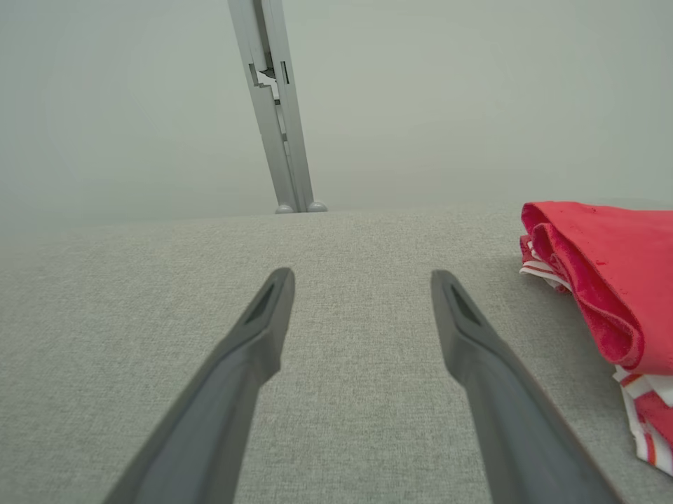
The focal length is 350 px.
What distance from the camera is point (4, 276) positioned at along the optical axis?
0.366 m

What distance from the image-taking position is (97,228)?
45.2cm

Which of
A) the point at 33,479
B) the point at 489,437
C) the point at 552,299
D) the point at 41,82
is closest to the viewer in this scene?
the point at 489,437

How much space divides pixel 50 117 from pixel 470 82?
0.764 metres

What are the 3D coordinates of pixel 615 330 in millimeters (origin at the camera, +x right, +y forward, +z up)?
(138, 162, -39)

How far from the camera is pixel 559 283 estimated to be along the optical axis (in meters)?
0.252

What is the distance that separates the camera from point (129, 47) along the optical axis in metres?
0.575

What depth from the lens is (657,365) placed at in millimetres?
143

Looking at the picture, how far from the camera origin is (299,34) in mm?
556

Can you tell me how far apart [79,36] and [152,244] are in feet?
1.490

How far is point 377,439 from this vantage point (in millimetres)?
183

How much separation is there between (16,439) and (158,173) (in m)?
0.584

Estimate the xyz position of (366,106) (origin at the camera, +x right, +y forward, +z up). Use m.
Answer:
(0.054, 0.610, 0.258)

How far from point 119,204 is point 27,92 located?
0.807ft

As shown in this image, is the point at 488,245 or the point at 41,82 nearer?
the point at 488,245

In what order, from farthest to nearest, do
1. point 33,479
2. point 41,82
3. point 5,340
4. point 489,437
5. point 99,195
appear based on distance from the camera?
point 99,195, point 41,82, point 5,340, point 33,479, point 489,437

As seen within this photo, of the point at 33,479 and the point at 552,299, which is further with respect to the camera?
the point at 552,299

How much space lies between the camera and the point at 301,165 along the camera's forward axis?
2.227ft

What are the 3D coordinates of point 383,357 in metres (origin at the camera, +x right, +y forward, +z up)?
(0.031, 0.223, -0.068)

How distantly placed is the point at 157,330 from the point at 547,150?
68.9cm

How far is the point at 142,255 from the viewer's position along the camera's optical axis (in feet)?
1.202

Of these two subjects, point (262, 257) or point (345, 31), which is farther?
point (345, 31)

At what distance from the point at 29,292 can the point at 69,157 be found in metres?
0.483
